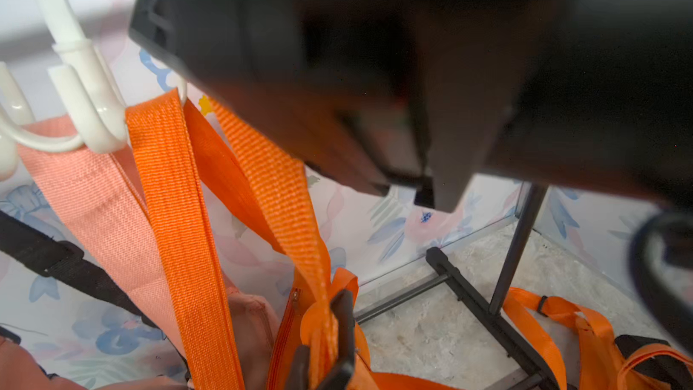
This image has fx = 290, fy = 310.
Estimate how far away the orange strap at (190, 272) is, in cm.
15.6
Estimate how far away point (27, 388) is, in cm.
20.1
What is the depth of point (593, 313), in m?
0.400
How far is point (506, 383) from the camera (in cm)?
41.5
